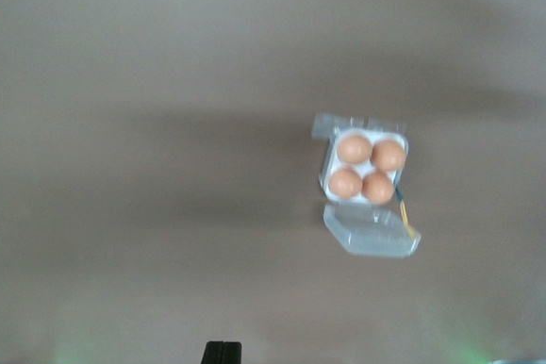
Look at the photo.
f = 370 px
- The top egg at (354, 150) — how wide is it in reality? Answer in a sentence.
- Edge to edge, the top egg at (354, 150) spans 4.3 cm.
